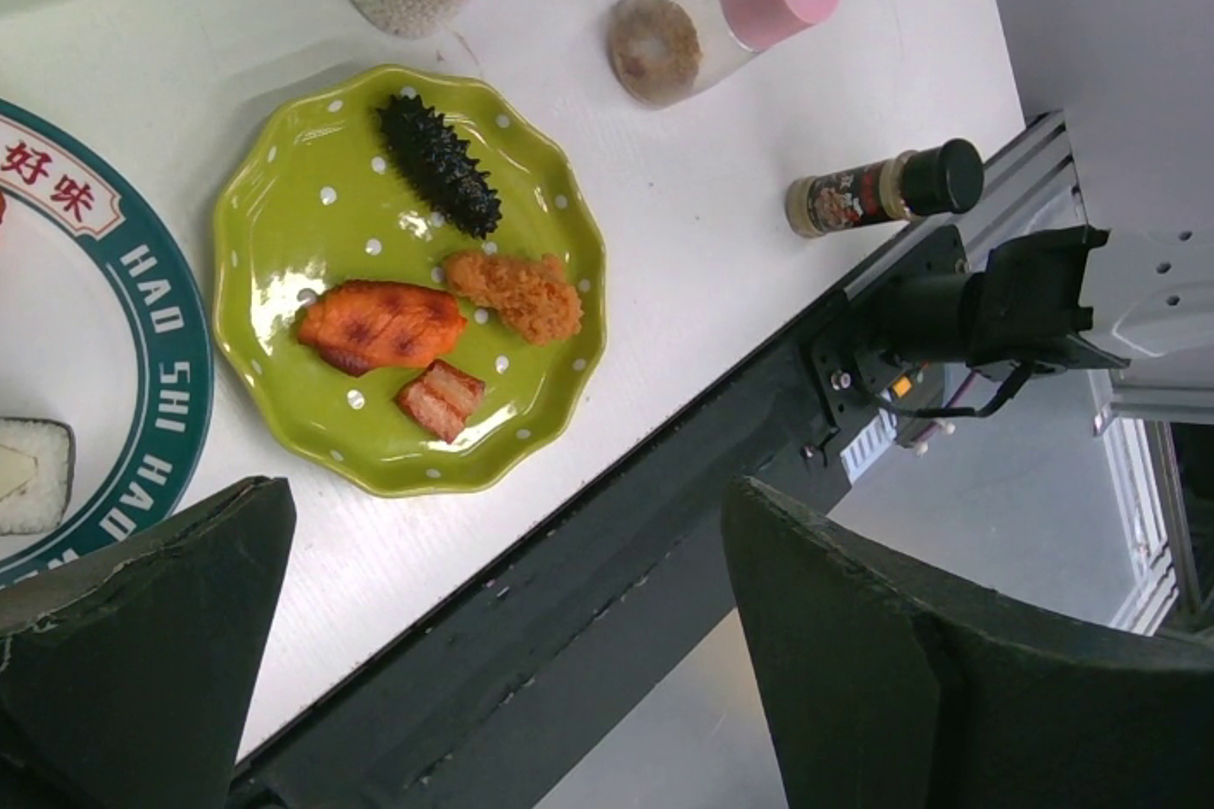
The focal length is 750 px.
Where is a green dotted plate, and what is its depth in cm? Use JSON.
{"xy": [325, 221], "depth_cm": 33.2}
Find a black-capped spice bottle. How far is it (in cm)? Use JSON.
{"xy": [923, 183], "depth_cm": 41.5}
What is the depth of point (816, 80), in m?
0.501
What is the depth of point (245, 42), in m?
0.319
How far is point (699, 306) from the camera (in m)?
0.458
